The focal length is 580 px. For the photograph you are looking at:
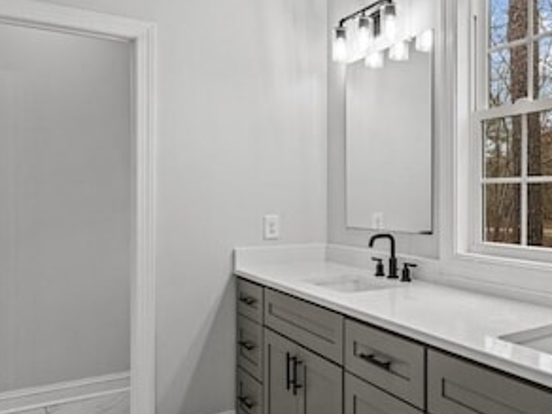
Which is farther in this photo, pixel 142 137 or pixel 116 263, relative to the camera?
pixel 116 263

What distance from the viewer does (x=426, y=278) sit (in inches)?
94.7

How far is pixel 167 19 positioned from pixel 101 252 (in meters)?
1.53

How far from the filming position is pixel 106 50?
370 centimetres

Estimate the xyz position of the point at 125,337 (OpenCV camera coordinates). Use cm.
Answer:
(-88, 81, 385)

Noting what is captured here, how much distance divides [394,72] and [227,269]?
128cm

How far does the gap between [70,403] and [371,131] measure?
2340mm

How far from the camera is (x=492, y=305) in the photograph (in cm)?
185

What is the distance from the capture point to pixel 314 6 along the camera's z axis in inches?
126

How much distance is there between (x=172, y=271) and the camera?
2913 millimetres

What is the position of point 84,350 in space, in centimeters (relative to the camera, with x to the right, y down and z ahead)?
(-108, 85, 372)

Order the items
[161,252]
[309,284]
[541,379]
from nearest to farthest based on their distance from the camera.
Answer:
[541,379]
[309,284]
[161,252]

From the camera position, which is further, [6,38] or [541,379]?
[6,38]

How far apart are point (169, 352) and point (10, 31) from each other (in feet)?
6.46

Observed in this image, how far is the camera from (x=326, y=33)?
323 centimetres

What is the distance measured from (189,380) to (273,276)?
0.75 meters

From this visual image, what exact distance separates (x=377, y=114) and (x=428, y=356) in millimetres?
1520

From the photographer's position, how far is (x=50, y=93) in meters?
3.60

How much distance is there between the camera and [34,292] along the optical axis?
11.9ft

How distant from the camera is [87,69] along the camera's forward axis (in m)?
3.67

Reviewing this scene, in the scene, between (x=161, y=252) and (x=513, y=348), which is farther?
(x=161, y=252)

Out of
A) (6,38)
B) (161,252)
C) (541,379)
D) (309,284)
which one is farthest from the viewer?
(6,38)

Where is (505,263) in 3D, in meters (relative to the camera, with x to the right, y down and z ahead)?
(0.83, 0.21, 1.97)
